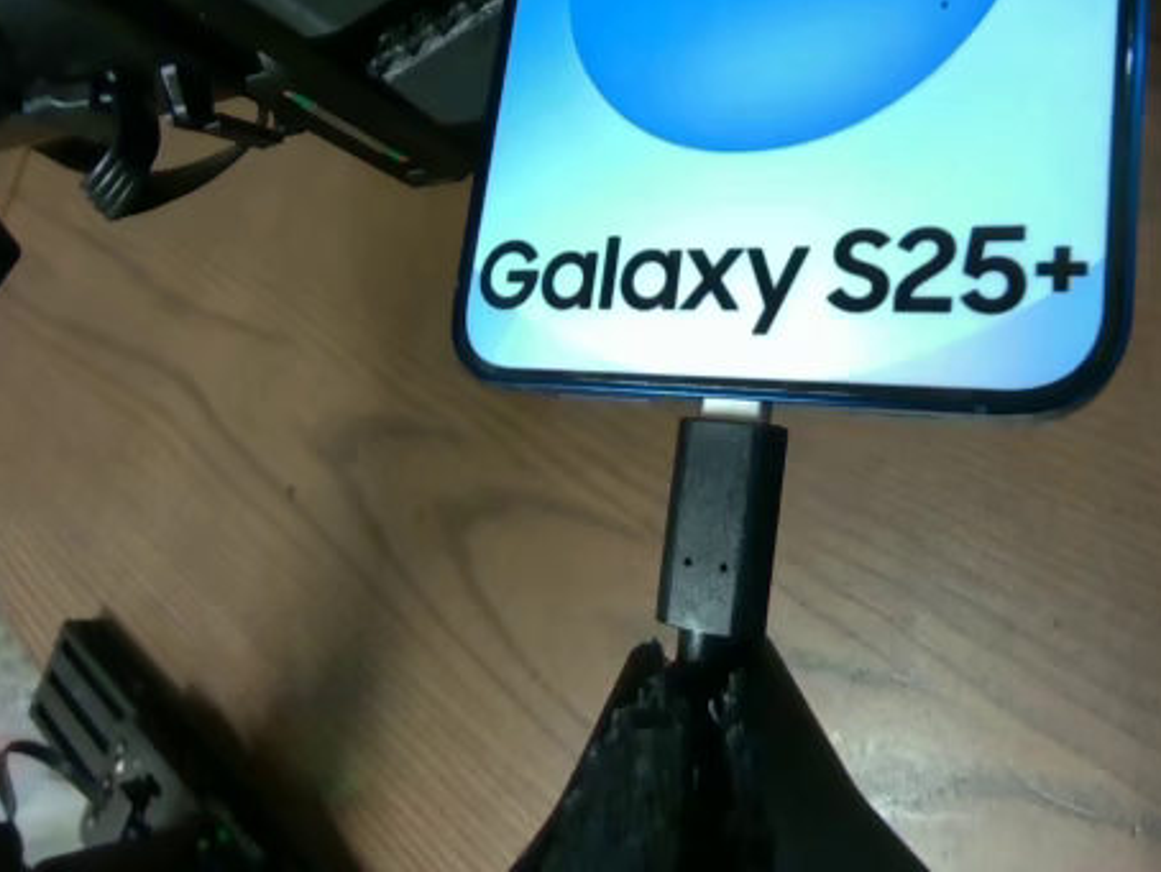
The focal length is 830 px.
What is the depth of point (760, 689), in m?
0.081
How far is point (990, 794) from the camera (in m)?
0.239
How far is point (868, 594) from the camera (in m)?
0.267
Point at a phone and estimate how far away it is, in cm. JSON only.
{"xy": [801, 203], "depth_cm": 8.6}
